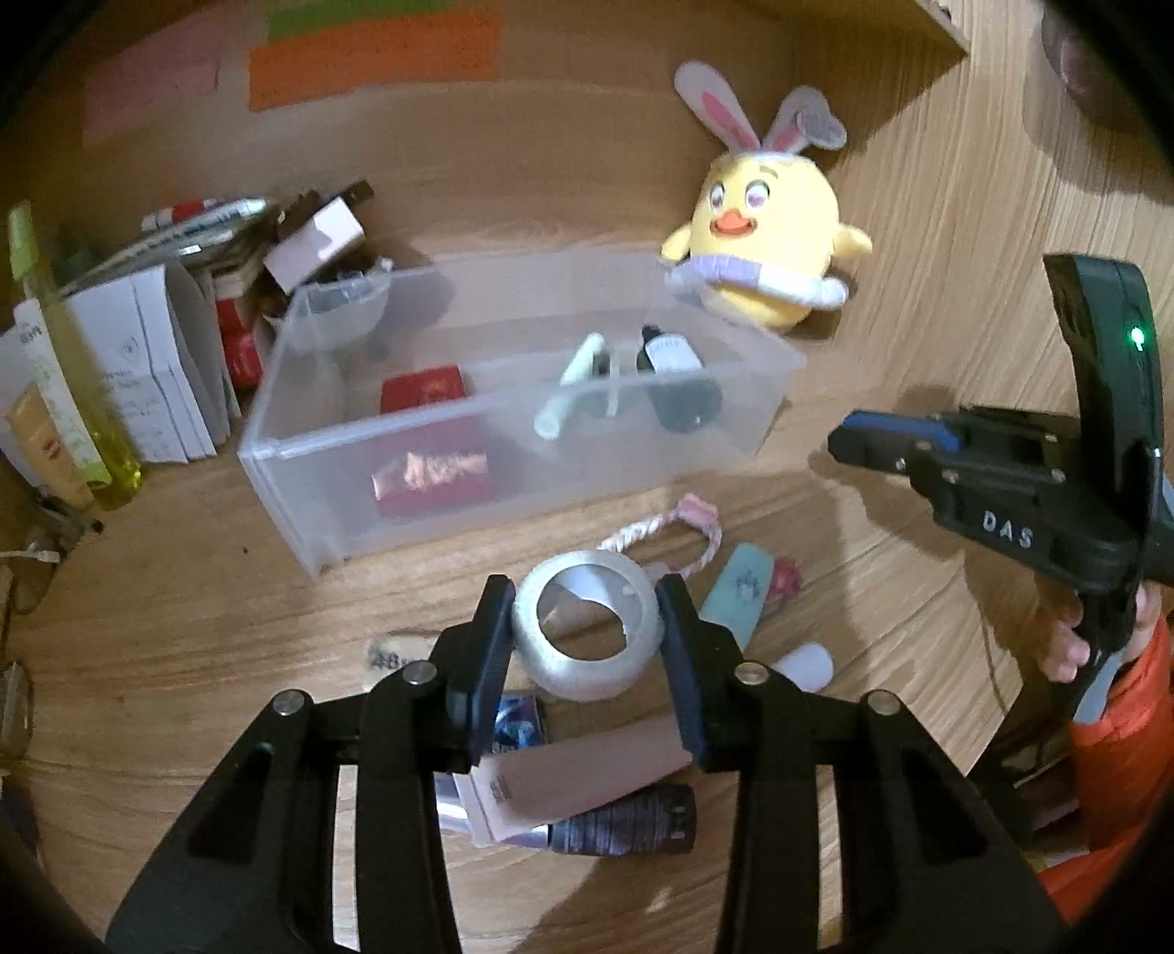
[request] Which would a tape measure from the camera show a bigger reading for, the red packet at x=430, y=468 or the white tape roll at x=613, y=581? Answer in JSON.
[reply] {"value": "the red packet"}
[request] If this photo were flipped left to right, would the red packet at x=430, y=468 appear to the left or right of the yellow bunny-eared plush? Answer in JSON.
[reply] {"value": "right"}
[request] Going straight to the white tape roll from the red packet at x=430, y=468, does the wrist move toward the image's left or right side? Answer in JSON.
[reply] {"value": "right"}
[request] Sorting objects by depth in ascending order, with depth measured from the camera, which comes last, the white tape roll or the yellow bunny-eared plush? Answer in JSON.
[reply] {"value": "the yellow bunny-eared plush"}
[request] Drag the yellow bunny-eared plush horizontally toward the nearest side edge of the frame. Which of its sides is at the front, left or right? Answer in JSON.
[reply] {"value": "right"}
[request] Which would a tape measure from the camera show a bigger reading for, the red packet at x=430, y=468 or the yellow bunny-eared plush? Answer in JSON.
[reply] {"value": "the yellow bunny-eared plush"}
